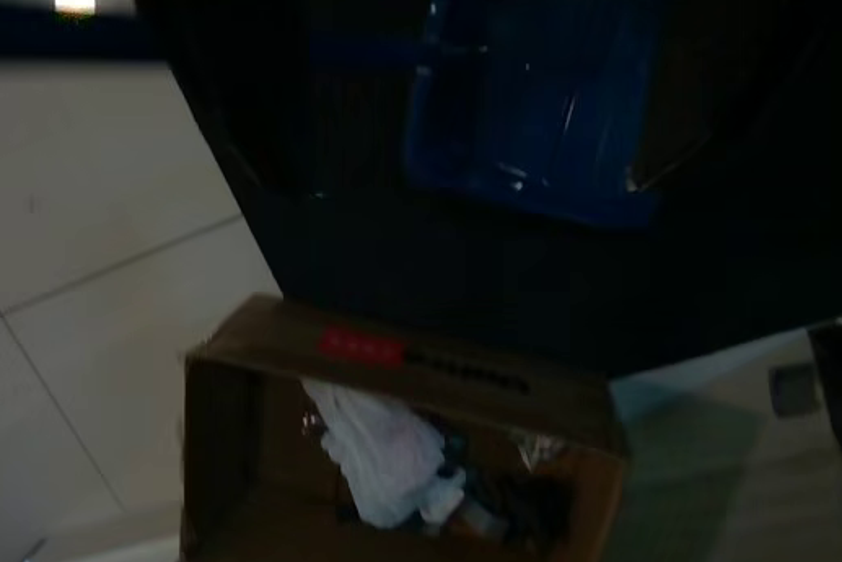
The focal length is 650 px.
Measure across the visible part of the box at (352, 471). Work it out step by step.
Actual size ~ 41.9 cm
Edges: (187, 432), (607, 533)
Size in pixels = sqrt((607 - 187)**2 + (533 - 432)**2) = 432 px
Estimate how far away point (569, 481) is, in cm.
75.6
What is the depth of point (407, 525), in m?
0.79
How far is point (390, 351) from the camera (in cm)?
67.5
